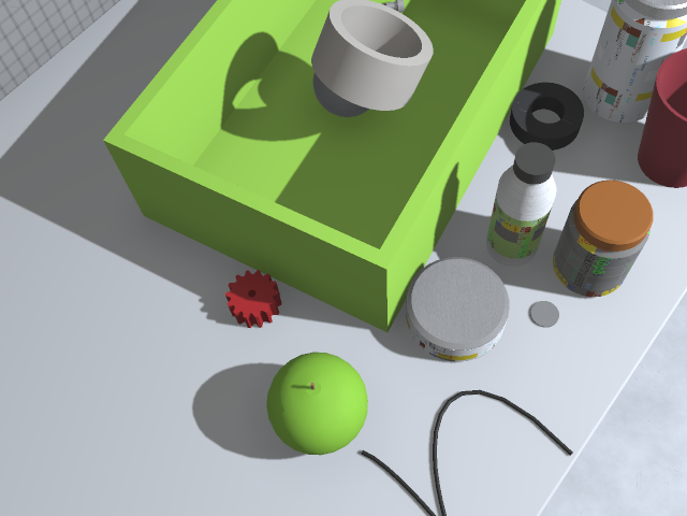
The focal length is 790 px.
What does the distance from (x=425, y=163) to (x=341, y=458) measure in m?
0.29

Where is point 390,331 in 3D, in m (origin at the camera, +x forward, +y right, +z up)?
(0.684, 0.040, -0.063)

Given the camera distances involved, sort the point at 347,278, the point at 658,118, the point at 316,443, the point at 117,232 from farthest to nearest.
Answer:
the point at 117,232 → the point at 658,118 → the point at 347,278 → the point at 316,443

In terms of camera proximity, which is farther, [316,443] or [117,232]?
[117,232]

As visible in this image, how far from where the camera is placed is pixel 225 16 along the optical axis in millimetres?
715

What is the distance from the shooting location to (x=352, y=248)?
587 mm

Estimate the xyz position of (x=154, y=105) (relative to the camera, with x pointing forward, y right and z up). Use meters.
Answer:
(0.670, -0.160, 0.128)

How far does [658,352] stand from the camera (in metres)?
1.48

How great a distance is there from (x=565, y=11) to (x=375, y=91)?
0.966 ft

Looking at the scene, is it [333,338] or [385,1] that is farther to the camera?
[385,1]

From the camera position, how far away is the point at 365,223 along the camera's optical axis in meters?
0.73

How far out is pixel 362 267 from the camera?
59.6 cm

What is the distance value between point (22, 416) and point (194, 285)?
0.18 m

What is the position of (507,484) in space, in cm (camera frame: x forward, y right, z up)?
(61.8, 12.8, -17.6)

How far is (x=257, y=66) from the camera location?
0.81m

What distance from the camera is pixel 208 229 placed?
0.69 metres

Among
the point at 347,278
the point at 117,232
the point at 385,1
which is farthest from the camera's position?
the point at 385,1

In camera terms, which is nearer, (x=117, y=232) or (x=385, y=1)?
(x=117, y=232)

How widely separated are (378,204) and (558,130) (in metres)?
0.18

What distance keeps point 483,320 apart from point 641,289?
15.3 centimetres

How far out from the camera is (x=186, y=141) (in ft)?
2.43

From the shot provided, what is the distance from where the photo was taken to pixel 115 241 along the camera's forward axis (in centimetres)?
74.1

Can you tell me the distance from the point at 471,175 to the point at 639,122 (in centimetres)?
18.1
